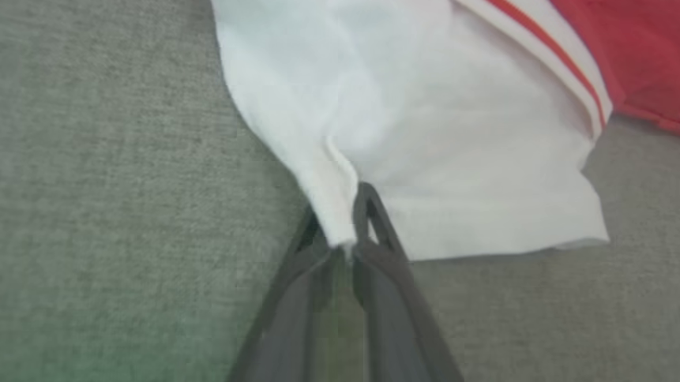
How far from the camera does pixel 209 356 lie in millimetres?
85

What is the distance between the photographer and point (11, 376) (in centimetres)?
7.2

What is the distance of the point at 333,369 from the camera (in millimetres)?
93

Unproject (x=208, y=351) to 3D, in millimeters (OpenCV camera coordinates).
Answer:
(-29, 36, 85)

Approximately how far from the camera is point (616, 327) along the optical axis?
0.127 m

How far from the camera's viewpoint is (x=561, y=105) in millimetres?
130

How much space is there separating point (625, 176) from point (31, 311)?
0.200 m

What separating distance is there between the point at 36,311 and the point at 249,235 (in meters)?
0.046

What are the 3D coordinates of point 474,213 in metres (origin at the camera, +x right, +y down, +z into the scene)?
(0.041, 0.007, 0.118)

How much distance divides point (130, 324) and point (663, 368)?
16.6 centimetres

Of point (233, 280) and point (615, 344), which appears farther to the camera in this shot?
point (615, 344)

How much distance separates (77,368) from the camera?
7.6 centimetres

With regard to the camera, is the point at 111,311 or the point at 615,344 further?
the point at 615,344

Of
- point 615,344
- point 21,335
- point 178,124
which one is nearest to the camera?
point 21,335

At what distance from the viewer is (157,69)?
0.102 metres

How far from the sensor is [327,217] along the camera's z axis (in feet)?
0.286

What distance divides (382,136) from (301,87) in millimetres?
27

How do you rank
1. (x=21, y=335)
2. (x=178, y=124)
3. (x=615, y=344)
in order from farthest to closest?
(x=615, y=344) > (x=178, y=124) > (x=21, y=335)

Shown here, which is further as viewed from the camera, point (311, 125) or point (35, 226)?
point (311, 125)

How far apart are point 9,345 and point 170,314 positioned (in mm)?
30

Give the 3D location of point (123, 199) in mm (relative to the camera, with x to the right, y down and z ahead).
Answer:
(-50, 2, 88)

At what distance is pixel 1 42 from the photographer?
9.0 centimetres

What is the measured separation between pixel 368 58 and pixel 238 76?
0.121 feet
